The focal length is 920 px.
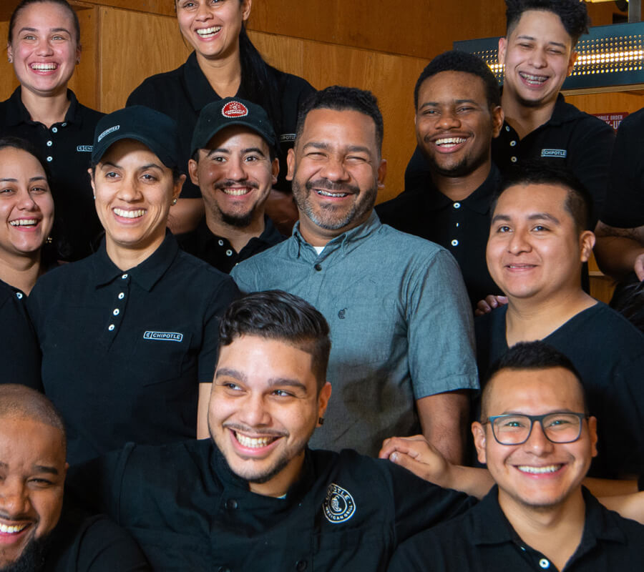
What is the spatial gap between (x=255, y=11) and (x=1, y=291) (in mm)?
3158

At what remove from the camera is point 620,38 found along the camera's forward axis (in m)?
4.56

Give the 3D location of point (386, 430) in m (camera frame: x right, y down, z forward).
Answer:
(0.15, 0.35, 2.21)

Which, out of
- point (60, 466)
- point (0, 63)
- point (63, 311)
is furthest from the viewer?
point (0, 63)

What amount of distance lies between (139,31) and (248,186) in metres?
2.03

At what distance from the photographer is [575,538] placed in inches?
70.2

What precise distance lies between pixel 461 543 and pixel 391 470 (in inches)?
8.3

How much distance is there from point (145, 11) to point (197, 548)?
336cm

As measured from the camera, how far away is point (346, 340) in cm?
223

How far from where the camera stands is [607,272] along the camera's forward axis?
2.96 metres

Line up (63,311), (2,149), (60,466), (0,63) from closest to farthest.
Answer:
(60,466), (63,311), (2,149), (0,63)

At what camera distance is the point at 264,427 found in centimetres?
178

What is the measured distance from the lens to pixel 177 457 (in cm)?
191

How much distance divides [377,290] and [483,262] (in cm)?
66

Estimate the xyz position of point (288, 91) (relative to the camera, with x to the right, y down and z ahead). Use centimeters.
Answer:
(-12, -68, 320)

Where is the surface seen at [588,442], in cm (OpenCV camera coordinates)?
(52, 31, 180)

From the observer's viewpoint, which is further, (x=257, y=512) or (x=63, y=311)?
(x=63, y=311)

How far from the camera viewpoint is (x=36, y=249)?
2.62 metres

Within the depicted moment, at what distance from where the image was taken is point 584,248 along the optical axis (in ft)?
7.38

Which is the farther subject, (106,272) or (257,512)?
(106,272)

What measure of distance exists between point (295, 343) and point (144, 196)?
638 millimetres

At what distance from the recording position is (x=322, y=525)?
1.85 m

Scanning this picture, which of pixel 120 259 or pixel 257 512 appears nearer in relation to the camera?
pixel 257 512
